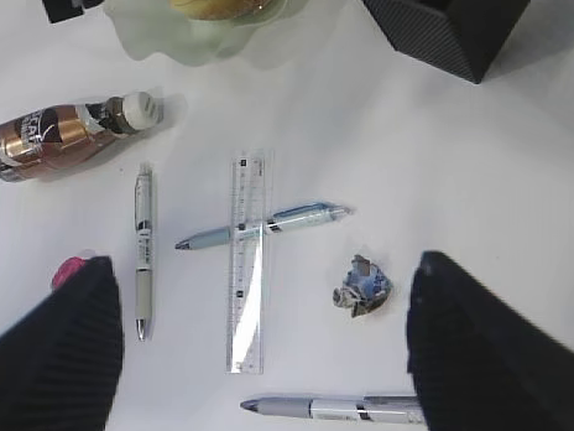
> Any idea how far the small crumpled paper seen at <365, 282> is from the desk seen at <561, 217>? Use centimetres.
Straight line: 12.9 centimetres.
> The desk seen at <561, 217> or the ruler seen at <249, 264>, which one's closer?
The desk is nearer the lens.
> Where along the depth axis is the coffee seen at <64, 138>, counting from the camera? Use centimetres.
The camera is 55.2 centimetres from the coffee seen at <64, 138>.
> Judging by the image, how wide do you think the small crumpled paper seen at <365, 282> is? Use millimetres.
I'd estimate 31 millimetres.
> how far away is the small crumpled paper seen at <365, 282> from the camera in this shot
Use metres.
0.411 metres from the camera.
